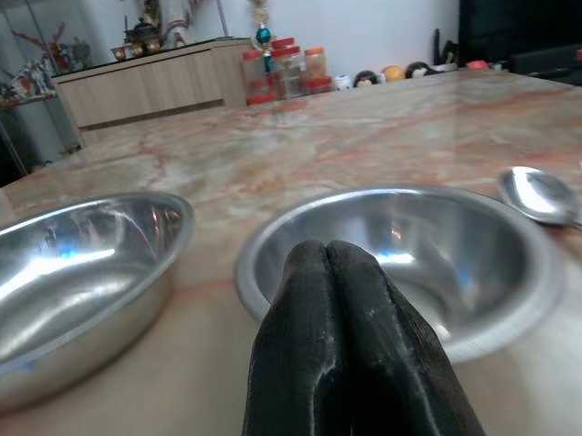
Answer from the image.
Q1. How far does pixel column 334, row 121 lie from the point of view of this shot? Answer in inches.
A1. 23.2 inches

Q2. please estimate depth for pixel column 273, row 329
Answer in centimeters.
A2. 6.5 centimeters

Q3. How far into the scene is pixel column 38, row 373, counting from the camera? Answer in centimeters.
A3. 13.6 centimeters

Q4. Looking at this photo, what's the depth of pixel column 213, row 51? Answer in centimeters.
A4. 112.3 centimeters

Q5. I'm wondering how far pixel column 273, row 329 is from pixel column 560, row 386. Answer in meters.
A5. 0.128 meters

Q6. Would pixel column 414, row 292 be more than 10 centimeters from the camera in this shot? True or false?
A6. true

